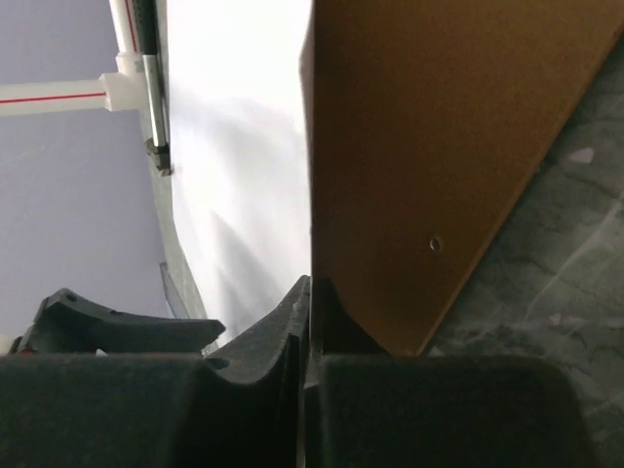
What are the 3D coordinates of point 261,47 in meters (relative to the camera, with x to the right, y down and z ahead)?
(-0.022, -0.083, 0.189)

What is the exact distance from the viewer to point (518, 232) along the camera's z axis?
3.79 inches

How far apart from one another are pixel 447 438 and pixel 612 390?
78mm

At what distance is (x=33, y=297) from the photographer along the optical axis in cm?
64.1

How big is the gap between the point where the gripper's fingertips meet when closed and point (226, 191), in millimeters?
153

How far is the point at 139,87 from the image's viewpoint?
400 mm

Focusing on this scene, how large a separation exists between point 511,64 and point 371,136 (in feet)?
0.161

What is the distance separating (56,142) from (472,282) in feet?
1.999

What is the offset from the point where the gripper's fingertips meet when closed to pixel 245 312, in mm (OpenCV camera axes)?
(-50, 40, 164)

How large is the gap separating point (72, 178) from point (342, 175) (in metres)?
0.571

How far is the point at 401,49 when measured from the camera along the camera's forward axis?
0.362 ft

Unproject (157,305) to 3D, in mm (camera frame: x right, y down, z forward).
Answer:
(-269, 125, 751)

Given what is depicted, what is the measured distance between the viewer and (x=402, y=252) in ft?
0.424

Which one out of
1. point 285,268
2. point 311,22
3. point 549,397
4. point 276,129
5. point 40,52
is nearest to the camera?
point 549,397

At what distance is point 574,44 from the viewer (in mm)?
74

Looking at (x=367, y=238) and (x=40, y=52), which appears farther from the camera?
(x=40, y=52)

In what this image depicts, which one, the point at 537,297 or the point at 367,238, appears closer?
the point at 537,297

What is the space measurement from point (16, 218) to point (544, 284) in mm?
671

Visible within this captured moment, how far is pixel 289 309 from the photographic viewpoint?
10.9cm

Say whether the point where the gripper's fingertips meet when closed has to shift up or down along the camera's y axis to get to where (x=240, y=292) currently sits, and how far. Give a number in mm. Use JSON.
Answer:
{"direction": "down", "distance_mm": 25}

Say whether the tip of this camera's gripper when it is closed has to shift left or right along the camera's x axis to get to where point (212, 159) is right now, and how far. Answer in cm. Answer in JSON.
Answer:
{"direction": "left", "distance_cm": 7.0}

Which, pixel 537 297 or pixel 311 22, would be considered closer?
pixel 537 297

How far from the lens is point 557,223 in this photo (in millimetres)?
87

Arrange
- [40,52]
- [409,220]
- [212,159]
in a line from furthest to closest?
[40,52] > [212,159] > [409,220]

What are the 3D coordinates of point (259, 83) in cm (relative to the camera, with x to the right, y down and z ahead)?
(-2.4, -7.1, 19.9)

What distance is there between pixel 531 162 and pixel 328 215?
0.266ft

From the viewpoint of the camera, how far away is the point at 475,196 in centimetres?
10.2
